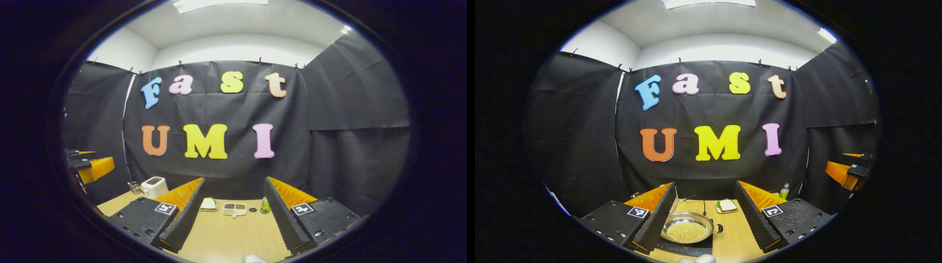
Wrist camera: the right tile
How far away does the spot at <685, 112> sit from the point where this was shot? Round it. 88 cm.
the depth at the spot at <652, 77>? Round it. 89 cm.
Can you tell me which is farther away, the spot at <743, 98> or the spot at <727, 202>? The spot at <743, 98>.
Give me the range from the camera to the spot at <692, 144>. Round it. 86 cm.
